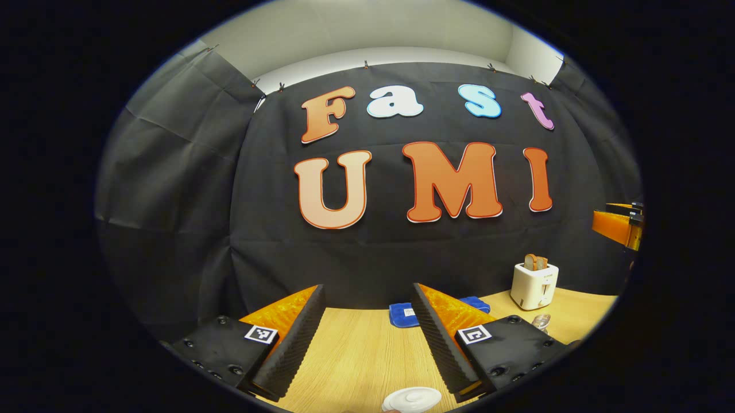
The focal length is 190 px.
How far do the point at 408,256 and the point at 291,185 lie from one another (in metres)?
0.558

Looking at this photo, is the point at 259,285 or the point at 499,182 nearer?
the point at 499,182

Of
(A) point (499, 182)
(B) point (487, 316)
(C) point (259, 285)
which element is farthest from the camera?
(C) point (259, 285)

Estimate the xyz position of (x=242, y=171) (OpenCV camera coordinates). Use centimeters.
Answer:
(-59.2, -20.5, 70.1)

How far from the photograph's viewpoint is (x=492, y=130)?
0.559 metres

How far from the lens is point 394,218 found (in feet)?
2.114

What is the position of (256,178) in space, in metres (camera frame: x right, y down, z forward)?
(-0.496, -0.163, 0.704)

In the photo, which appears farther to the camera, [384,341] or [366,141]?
[366,141]

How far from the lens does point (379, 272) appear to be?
0.651 metres

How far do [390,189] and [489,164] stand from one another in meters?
0.394

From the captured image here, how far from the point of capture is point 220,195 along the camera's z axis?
0.605 m

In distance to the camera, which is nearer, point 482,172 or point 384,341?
point 384,341

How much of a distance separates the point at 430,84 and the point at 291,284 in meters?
1.228

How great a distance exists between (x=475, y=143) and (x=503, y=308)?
70.7 cm

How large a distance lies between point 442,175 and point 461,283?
467 millimetres

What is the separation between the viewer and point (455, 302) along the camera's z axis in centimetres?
10.2

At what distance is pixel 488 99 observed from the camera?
1.872 feet

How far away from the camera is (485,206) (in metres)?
0.555

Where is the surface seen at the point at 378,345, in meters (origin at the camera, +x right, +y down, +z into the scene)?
(0.030, 0.442, 0.393)

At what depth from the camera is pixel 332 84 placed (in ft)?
2.380

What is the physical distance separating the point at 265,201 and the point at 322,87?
2.336ft

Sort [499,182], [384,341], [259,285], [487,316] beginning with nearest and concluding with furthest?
[487,316] → [384,341] → [499,182] → [259,285]

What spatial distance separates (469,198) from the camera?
573mm
